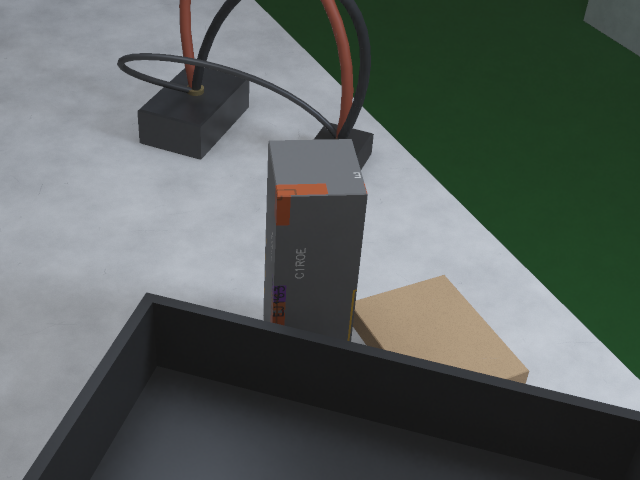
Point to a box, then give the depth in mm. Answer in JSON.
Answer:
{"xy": [435, 329], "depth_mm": 790}

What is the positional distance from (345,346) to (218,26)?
0.422 m

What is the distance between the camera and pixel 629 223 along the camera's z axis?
7.515 feet

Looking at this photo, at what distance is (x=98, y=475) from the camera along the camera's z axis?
2.206 feet

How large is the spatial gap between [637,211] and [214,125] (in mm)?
1614

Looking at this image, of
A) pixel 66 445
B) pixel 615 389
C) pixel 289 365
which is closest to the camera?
pixel 66 445

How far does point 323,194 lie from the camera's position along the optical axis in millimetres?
652

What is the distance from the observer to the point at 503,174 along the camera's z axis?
7.976 ft

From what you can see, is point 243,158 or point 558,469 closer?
point 558,469

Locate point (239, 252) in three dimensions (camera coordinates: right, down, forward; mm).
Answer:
(-79, 12, 890)

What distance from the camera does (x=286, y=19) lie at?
3.100 m

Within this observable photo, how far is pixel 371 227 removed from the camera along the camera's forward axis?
0.934 metres

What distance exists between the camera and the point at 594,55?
119.10 inches

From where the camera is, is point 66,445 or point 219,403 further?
point 219,403

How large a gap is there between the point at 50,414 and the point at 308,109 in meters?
0.434

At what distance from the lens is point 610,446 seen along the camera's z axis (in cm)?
67.3

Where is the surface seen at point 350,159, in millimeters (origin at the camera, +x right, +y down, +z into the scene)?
(23, -61, 690)

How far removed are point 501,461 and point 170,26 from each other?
81.2 cm
